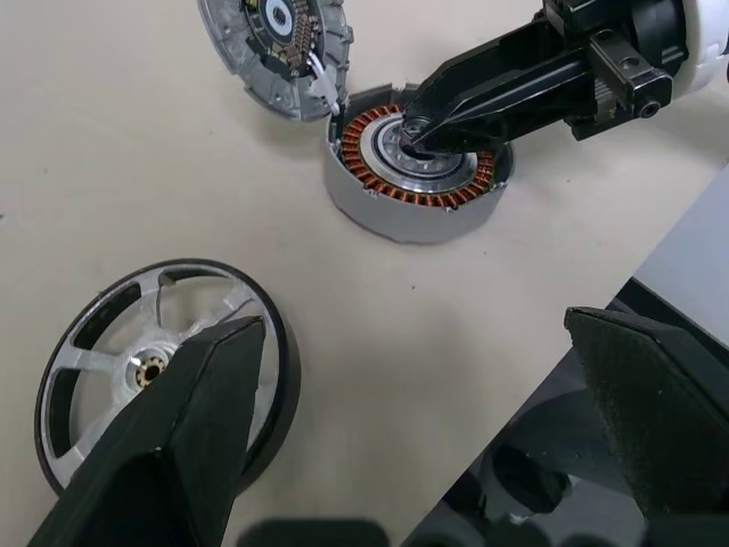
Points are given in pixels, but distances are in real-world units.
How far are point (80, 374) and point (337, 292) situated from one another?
0.325 ft

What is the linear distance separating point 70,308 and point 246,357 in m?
0.121

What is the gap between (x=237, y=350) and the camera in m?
0.086

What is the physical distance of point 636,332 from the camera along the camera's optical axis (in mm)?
79

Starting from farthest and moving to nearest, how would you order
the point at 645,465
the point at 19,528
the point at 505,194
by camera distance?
the point at 505,194 > the point at 19,528 > the point at 645,465

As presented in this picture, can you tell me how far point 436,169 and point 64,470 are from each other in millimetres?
179

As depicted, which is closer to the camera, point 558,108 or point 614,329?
point 614,329

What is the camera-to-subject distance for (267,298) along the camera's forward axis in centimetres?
14.7

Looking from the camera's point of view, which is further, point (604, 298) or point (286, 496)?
point (604, 298)

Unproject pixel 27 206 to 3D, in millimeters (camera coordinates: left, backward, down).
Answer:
(146, -192, -31)

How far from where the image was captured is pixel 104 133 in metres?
0.218

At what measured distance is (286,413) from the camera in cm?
13.5

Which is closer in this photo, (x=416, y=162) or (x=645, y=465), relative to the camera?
(x=645, y=465)

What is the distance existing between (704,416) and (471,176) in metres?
0.161

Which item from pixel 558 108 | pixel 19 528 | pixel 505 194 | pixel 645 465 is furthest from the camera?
pixel 505 194

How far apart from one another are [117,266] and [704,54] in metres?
0.235

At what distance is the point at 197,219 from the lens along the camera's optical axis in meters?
0.203

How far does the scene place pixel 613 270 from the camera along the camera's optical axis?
0.221 meters

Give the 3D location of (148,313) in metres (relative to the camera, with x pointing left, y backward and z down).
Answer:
(0.071, -0.147, 0.012)

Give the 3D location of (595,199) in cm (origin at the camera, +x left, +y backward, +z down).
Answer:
(-12.6, -24.6, -4.3)

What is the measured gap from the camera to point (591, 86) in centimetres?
17.4

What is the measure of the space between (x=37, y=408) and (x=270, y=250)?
0.101m

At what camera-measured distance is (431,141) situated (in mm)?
200
